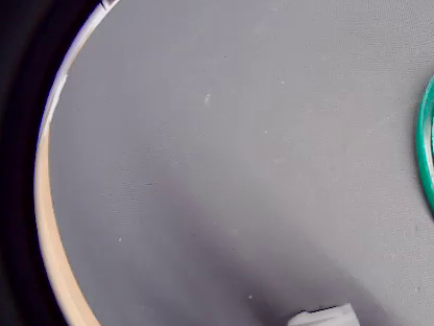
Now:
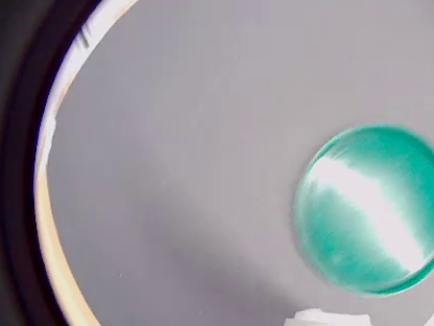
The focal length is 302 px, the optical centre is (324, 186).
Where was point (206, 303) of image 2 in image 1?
[259, 285]
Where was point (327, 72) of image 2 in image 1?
[427, 0]
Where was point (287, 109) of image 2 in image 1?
[391, 22]
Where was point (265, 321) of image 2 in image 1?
[356, 310]
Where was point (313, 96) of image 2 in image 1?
[418, 17]
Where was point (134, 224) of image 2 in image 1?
[150, 161]
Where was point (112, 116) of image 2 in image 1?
[140, 36]
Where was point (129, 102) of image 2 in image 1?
[167, 17]
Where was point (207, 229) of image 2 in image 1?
[275, 163]
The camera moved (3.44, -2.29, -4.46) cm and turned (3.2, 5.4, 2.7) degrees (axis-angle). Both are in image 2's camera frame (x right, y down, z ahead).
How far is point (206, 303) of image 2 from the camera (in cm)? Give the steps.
Match in image 1: (259, 285)
Lens distortion: too large to triangulate
Depth ≈ 13.1 cm
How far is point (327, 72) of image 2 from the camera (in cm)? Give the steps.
Match in image 1: (427, 0)
Lens distortion: too large to triangulate
Depth ≈ 15.6 cm
